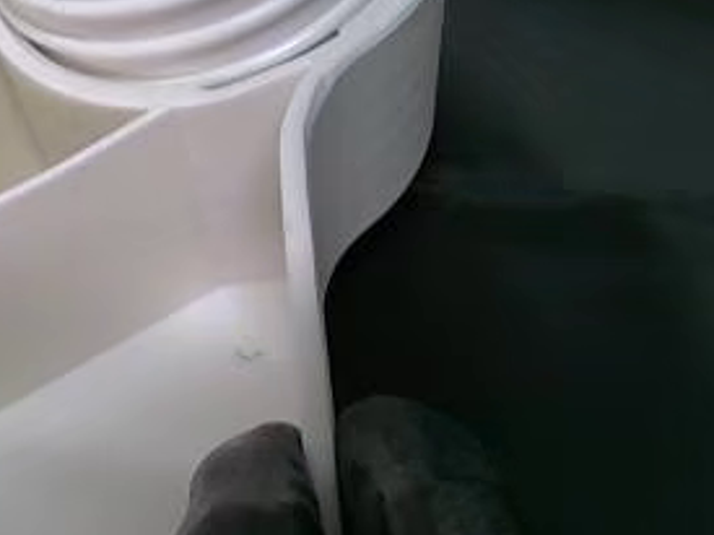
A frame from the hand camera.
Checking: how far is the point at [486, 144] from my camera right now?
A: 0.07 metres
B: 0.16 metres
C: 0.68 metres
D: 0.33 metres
B
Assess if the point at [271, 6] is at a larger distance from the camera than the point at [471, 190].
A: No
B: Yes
A
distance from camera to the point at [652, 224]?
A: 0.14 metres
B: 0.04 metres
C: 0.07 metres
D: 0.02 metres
A
